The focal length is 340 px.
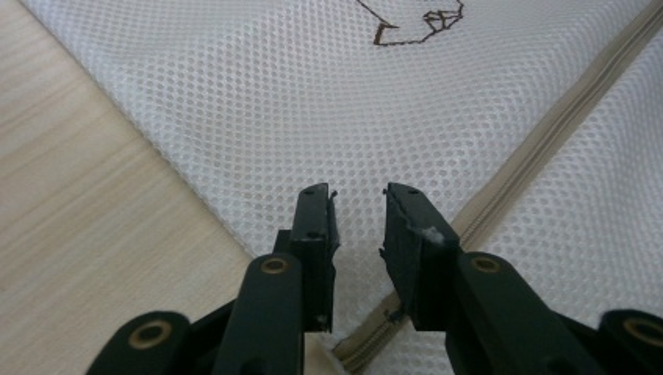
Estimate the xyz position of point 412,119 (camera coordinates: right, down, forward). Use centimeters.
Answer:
(3.6, -3.1, 15.3)

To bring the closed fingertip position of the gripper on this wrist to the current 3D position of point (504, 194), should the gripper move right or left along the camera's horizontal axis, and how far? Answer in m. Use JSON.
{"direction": "right", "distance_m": 0.057}

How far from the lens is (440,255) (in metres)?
0.07

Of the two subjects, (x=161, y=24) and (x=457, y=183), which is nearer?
(x=457, y=183)

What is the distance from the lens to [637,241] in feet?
0.43

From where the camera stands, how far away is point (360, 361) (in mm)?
94

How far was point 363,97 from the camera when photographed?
160 mm

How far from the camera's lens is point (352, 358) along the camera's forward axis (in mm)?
94

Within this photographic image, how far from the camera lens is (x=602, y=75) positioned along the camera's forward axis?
17.0cm

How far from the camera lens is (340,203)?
0.408ft

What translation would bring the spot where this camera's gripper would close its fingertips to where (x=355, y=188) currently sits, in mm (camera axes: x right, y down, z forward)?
(-1, -7, 15)

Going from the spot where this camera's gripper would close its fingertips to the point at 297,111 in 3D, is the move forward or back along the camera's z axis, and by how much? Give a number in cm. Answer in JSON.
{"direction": "forward", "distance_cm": 3.7}

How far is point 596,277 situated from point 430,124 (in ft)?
0.28

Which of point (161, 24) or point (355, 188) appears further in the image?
point (161, 24)

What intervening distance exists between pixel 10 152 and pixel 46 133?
14 millimetres

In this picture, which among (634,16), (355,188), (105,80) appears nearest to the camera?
(355,188)

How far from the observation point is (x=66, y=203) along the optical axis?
13.0cm

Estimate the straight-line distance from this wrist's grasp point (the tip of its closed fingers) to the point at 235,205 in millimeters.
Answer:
44

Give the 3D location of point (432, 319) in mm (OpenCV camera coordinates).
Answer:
(22, 29, 73)

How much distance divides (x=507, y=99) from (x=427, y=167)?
58 mm

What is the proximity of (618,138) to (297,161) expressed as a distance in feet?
0.48

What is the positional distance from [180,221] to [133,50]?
9.4cm

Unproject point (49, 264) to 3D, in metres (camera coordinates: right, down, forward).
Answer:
(-0.101, 0.028, 0.121)

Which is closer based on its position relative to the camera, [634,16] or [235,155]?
[235,155]

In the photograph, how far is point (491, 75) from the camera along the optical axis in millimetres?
164

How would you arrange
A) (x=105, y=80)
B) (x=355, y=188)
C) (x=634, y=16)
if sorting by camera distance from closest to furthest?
(x=355, y=188) → (x=105, y=80) → (x=634, y=16)

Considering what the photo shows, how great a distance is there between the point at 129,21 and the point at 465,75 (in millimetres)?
171
